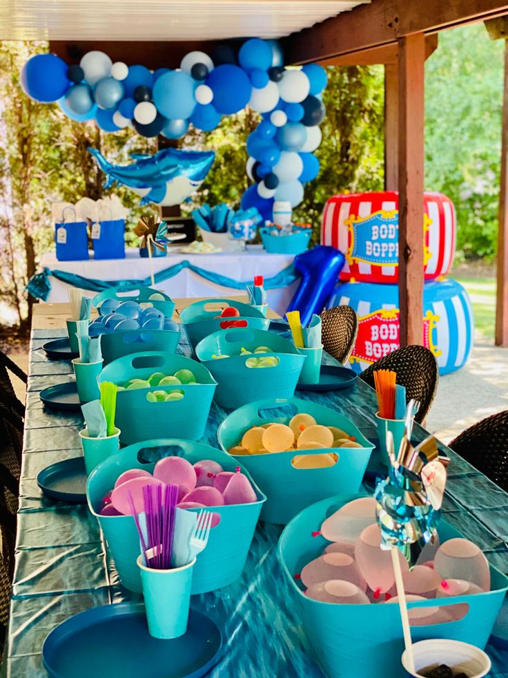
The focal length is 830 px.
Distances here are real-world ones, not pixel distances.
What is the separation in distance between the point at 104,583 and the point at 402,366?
5.05ft

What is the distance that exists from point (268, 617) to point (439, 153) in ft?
39.4

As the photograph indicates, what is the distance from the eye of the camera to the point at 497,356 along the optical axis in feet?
20.8

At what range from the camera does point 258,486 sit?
137 cm

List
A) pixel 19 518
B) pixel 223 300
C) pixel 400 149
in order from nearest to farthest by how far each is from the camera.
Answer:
pixel 19 518 → pixel 223 300 → pixel 400 149

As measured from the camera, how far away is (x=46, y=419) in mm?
2094

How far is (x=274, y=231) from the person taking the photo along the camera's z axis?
19.3 feet

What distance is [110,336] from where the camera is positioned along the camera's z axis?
8.05 ft

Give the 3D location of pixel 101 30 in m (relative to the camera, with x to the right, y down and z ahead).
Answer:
(-1.01, -2.05, 5.50)

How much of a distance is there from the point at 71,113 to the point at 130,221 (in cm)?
220

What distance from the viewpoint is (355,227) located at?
18.2ft

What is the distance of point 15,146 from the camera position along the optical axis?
23.8ft

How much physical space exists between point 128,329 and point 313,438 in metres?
1.16

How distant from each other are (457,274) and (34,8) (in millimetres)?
7948

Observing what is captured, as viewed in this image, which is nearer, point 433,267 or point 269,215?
point 433,267

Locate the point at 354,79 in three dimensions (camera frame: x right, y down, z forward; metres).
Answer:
(0.97, -2.50, 7.96)

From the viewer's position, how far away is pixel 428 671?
91 centimetres

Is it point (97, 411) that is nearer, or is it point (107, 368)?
point (97, 411)

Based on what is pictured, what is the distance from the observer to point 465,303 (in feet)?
18.0

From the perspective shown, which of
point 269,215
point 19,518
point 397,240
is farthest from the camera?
point 269,215

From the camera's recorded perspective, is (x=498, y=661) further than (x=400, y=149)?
No

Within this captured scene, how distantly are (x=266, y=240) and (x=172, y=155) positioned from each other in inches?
35.6

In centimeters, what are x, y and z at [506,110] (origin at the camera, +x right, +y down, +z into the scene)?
(189, -171, 618)
